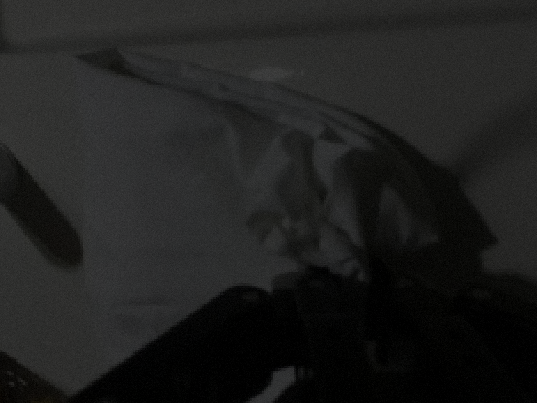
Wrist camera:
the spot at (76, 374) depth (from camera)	13.2 inches.
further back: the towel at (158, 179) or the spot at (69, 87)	The spot at (69, 87).
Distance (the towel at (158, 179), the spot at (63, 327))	7.6 inches.
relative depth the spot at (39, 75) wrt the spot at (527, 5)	3.6 inches.
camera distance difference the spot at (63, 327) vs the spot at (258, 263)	5.7 inches.
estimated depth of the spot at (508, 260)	6.7 inches.
